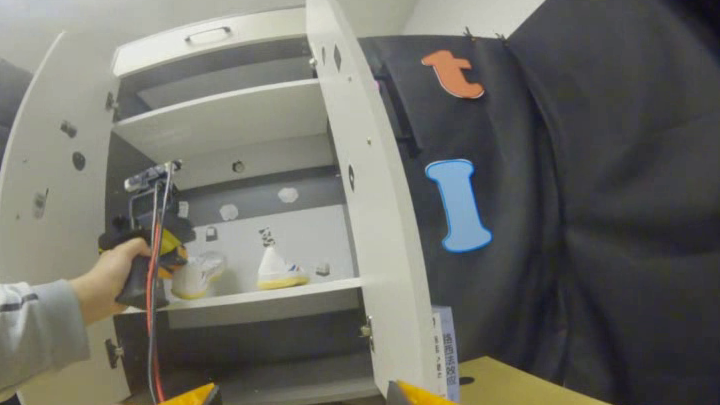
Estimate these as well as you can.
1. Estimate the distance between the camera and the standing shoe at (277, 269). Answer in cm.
49.4
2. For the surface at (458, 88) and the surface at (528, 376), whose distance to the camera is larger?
surface at (458, 88)
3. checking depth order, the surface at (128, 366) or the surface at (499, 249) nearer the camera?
surface at (128, 366)
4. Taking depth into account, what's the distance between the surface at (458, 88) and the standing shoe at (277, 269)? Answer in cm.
96.0
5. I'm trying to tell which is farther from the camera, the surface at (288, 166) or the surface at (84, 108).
surface at (288, 166)
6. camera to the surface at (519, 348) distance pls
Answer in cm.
85.3
